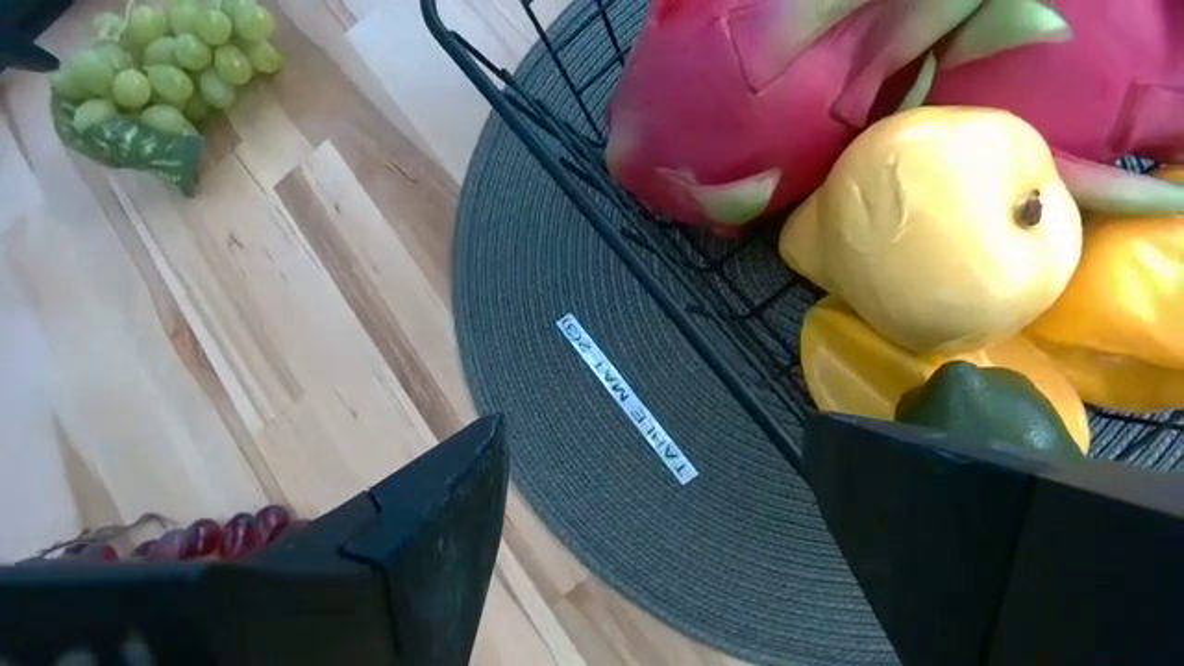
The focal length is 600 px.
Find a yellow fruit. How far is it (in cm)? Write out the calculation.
Position in the image: (935, 230)
Edge pixels: (851, 147), (1046, 308)
Size in pixels = sqrt((1046 - 851)^2 + (308 - 147)^2) = 253 px
Real size ≈ 7.2 cm
Distance from the camera = focal length * real size / size in pixels = 600 * 7.2 / 253 = 17.1 cm
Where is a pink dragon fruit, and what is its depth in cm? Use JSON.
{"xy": [759, 80], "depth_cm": 18.8}
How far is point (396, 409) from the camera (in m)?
0.311
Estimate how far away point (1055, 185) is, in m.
0.172
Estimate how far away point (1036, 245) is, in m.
0.166
